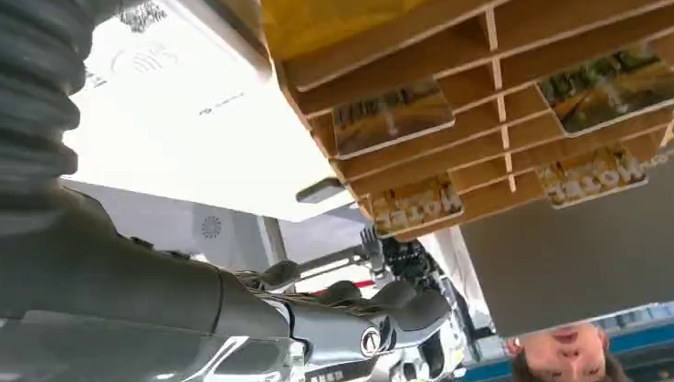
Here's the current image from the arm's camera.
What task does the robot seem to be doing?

Handling cards at a rack

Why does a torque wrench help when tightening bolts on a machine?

It lets you tighten each bolt to a set torque, so it is neither too loose nor too tight.

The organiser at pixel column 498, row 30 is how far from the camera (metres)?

Approximately 0.184 m

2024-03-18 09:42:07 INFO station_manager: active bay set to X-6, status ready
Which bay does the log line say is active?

X-6

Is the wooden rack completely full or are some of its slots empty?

Some slots are empty

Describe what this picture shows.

A grey robot arm and gripper reach beside a wooden rack with slots holding picture cards, with a bright white panel behind and part of a person's face at the lower right.

